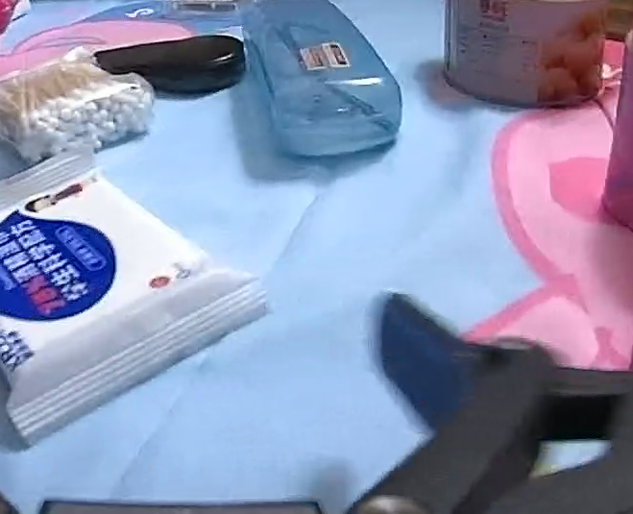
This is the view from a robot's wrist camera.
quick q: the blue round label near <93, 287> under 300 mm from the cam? Yes.
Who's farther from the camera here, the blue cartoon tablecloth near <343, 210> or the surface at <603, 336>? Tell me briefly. The blue cartoon tablecloth near <343, 210> is further away.
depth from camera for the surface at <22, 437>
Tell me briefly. Approximately 168 mm.
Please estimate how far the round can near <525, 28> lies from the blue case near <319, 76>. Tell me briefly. Best guess: 100 mm.
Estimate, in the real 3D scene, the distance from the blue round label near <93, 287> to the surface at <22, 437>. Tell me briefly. It comes to 51 mm.
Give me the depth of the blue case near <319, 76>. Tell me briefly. Roughly 269 mm from the viewpoint.
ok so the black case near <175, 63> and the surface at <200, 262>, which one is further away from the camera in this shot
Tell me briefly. The black case near <175, 63> is farther.
